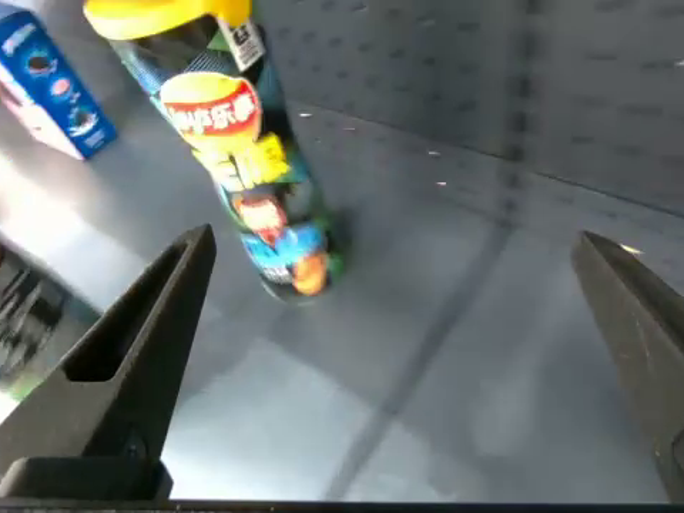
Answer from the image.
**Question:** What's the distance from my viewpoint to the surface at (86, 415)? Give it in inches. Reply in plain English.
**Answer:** The scene depth at the surface at (86, 415) is 2.8 in.

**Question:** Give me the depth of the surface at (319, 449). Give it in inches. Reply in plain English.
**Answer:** The z-distance from the camera to the surface at (319, 449) is 11.0 in.

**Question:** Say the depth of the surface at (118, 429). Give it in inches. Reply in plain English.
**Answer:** The surface at (118, 429) sits 2.9 in from the camera.

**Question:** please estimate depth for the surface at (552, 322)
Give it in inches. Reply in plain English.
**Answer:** The distance from the camera to the surface at (552, 322) is 11.9 in.

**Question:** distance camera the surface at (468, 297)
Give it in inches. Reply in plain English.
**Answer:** Measured from the camera, the surface at (468, 297) is 12.9 in away.

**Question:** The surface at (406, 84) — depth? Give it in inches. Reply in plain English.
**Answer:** The depth of the surface at (406, 84) is 12.7 in.

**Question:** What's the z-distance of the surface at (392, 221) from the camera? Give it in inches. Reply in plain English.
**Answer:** The surface at (392, 221) lies at roughly 15.0 in from the camera.

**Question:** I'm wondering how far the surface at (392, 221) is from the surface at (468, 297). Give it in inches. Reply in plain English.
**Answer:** The segment joining the surface at (468, 297) and the surface at (392, 221) has a length of 3.6 in.

